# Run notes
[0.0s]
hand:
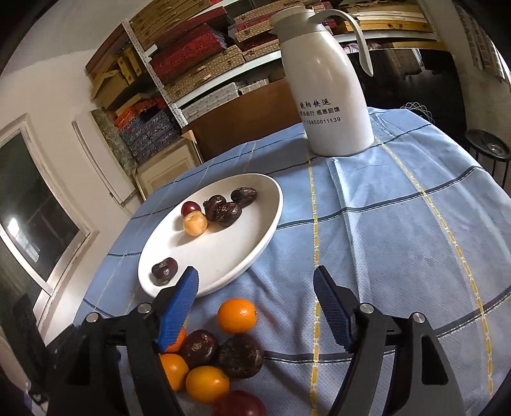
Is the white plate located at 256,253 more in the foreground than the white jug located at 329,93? Yes
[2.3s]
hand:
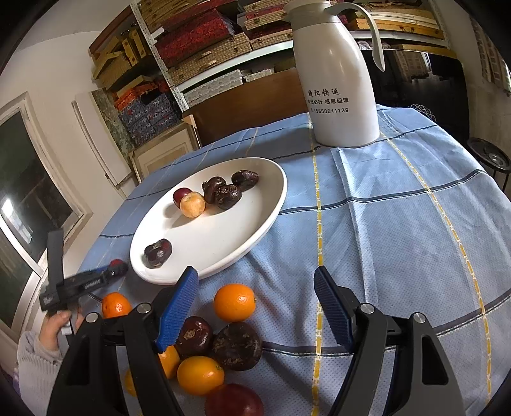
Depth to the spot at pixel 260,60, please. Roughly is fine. 914mm
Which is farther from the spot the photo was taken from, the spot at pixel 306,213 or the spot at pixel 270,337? The spot at pixel 306,213
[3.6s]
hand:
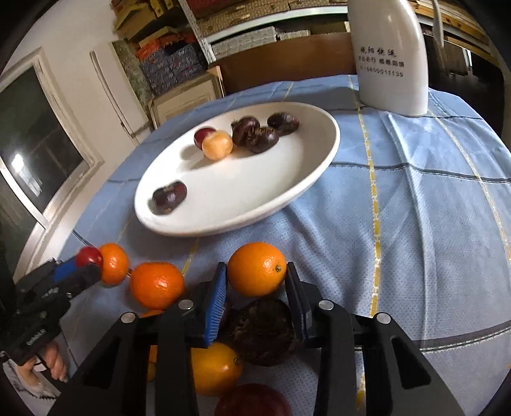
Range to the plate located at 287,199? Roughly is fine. 132mm
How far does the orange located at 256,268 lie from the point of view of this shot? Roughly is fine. 107mm
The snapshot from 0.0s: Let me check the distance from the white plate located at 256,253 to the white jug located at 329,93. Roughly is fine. 275mm
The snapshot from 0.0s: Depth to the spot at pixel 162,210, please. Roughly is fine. 515mm
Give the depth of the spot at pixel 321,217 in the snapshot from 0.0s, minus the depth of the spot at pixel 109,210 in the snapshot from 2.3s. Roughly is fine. -914mm
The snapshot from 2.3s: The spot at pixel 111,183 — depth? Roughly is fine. 1180mm
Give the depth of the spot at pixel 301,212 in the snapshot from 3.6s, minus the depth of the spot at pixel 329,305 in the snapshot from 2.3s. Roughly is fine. 76mm
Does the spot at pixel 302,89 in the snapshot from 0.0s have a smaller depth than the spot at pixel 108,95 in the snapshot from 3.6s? Yes
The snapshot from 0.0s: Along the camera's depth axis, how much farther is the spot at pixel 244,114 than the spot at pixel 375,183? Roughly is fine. 811mm
